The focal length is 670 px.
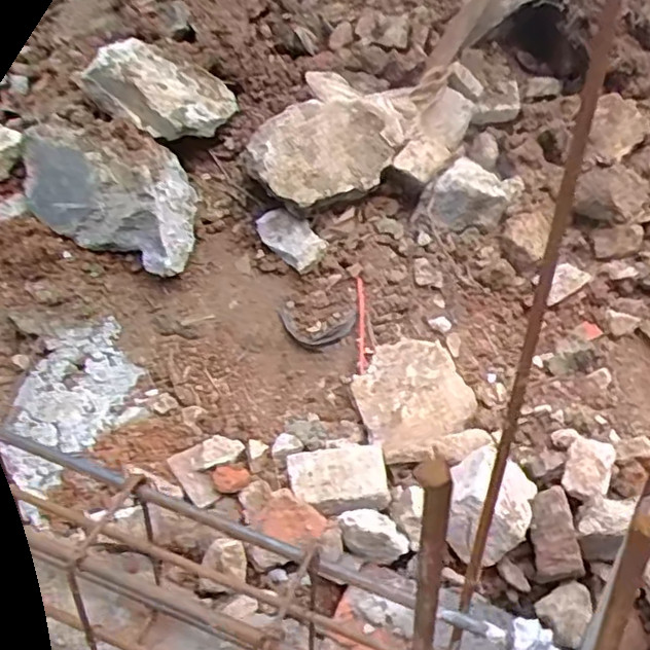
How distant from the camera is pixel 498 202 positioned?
0.930 metres

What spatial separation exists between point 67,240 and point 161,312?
0.502 feet

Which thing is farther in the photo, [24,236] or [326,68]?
[326,68]

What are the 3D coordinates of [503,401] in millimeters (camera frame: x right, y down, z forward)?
(225, 96, 845)

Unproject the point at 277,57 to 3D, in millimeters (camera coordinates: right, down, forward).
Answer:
(-72, -402, 1007)

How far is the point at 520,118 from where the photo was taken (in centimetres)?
102.2

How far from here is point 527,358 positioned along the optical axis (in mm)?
401

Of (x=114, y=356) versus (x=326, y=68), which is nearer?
(x=114, y=356)

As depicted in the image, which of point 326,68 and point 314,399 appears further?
point 326,68

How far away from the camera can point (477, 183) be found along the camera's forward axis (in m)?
0.931

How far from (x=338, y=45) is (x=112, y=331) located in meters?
0.548

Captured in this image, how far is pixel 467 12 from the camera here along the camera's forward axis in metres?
0.999

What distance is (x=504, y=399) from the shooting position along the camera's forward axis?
849mm

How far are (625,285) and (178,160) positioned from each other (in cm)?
62.2

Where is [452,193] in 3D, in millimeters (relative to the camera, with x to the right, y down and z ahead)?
(174, -179, 919)

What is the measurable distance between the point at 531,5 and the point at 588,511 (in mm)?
763

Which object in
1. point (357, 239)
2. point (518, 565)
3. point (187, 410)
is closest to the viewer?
point (518, 565)

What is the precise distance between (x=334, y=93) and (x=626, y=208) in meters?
0.428

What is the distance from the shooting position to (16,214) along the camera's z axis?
2.982ft

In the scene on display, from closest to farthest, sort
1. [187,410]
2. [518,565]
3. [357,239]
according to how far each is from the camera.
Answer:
[518,565] < [187,410] < [357,239]

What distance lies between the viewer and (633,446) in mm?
752

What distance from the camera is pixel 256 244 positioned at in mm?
912

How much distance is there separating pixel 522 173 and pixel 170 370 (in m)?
0.576
